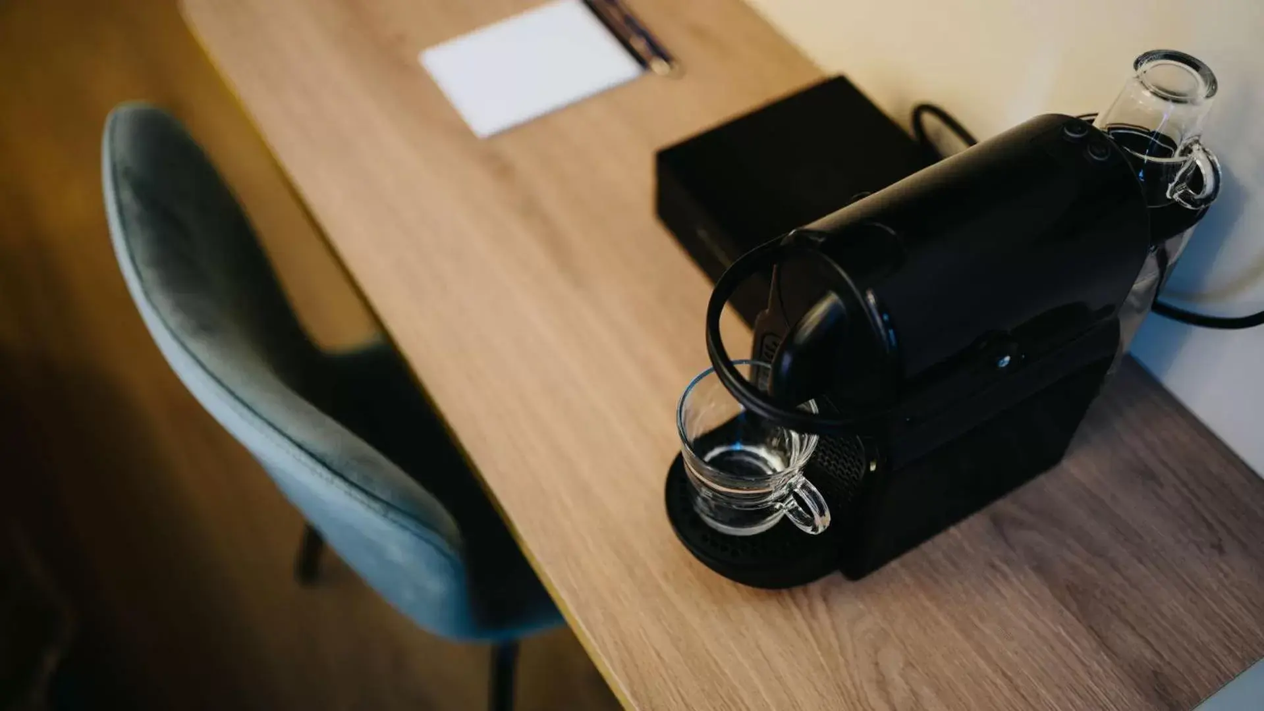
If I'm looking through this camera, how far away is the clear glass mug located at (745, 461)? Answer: 87.6 cm
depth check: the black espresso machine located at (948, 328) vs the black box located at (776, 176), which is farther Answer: the black box
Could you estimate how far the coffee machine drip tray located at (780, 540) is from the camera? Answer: 83.7 cm
